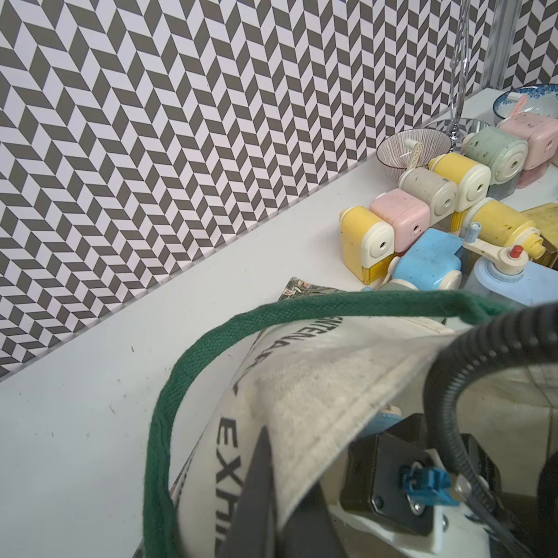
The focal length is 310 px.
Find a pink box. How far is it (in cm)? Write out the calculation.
Location: (541, 129)
Edge pixels: (523, 112), (550, 159)
Size in the image = √((550 − 523)² + (159 − 112)²) = 54 px
Real size ≈ 8.1 cm
Distance from the camera = focal length × real size ÷ size in the image = 310 × 8.1 ÷ 54 = 46.5 cm
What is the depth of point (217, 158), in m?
0.560
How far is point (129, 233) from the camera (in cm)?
55.8
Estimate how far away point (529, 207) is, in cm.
50.4
